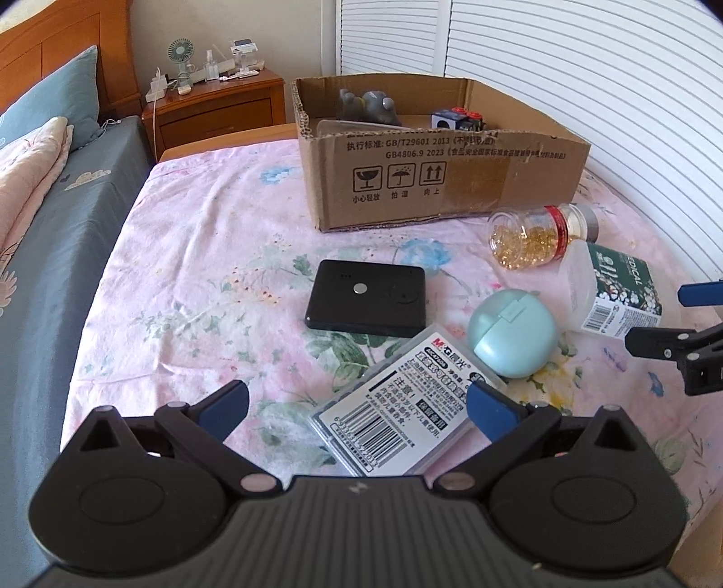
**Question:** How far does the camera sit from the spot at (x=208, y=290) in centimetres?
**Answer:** The spot at (x=208, y=290) sits about 20.6 cm away.

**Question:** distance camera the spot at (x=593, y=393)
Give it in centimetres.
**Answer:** Somewhere near 15.9 cm.

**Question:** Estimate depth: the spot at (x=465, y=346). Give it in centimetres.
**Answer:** It's about 18.2 cm away.

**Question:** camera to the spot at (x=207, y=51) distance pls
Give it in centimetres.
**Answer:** About 85.0 cm from the camera.

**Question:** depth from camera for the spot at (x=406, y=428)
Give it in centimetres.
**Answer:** About 14.2 cm.

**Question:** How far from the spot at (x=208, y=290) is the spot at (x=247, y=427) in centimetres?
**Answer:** Somewhere around 9.8 cm.

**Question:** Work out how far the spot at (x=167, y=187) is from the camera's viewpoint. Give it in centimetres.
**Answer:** The camera is 29.8 cm from the spot at (x=167, y=187).

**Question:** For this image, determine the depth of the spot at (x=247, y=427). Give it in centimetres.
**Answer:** 15.1 cm or so.

